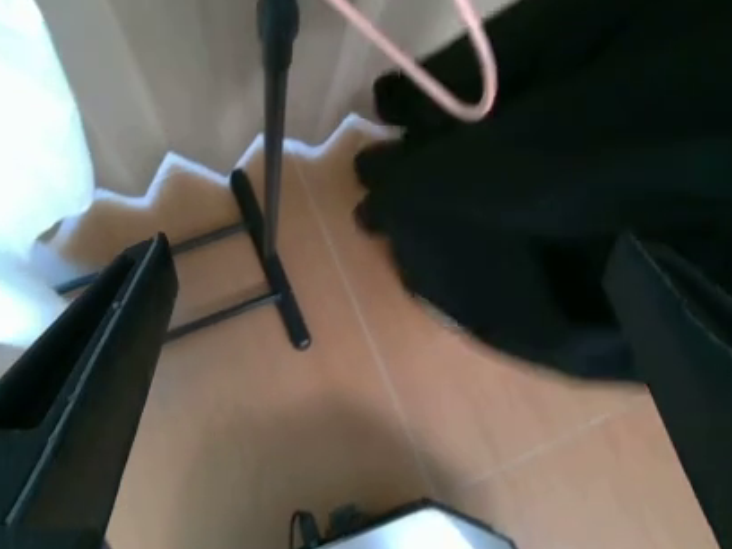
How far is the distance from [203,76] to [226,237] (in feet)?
1.321

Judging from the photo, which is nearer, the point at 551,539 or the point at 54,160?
the point at 54,160

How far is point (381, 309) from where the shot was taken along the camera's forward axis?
1.262 meters

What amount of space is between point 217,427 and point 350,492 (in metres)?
0.293

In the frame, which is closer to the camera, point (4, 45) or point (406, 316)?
point (4, 45)

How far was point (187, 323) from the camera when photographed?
118.4 centimetres

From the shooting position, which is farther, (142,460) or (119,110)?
(142,460)

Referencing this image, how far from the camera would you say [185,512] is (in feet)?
3.650

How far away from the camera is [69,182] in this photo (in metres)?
0.789

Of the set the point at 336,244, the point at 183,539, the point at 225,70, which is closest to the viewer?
the point at 225,70

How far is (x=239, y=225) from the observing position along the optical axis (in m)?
1.248

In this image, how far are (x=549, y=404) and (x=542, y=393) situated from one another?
2.7 cm

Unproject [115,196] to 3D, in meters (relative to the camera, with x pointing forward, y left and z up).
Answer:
(1.233, 0.529, 0.165)

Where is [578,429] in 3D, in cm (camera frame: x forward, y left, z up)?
(127.7, -45.9, -33.5)

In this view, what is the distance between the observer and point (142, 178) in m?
1.166

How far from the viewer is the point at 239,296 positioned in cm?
121.9

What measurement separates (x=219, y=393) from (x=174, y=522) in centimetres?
25.3

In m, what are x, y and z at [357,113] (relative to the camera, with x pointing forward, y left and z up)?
(1.287, 0.018, 0.350)

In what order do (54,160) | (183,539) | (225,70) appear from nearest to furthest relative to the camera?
(54,160)
(225,70)
(183,539)

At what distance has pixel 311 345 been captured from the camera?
4.000 ft

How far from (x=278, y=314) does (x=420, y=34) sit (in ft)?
1.980

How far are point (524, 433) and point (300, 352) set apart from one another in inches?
19.91

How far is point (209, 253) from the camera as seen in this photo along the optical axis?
122.9 centimetres
